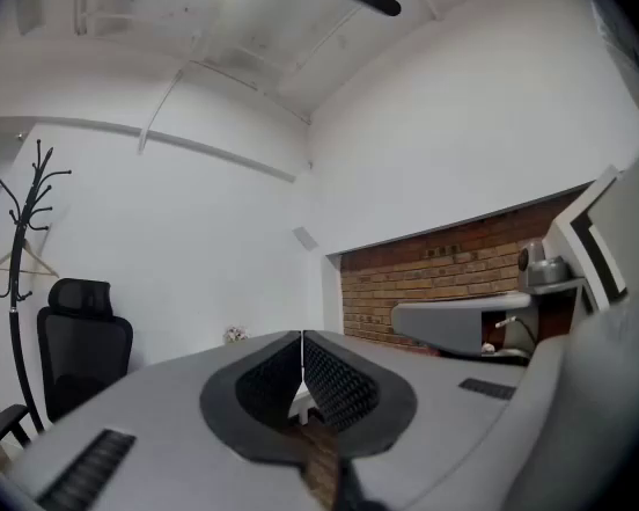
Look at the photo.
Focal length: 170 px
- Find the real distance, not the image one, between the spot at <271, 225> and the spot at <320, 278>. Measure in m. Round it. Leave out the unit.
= 0.6
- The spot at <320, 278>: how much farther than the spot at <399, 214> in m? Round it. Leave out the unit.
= 0.4
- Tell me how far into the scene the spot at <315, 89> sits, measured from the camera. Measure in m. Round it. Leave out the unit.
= 1.6
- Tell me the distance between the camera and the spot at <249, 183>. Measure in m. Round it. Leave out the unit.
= 1.3
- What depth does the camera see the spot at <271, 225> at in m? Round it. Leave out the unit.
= 1.4
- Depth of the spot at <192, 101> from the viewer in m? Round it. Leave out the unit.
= 0.9
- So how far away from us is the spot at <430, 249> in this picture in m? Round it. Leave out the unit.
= 1.0
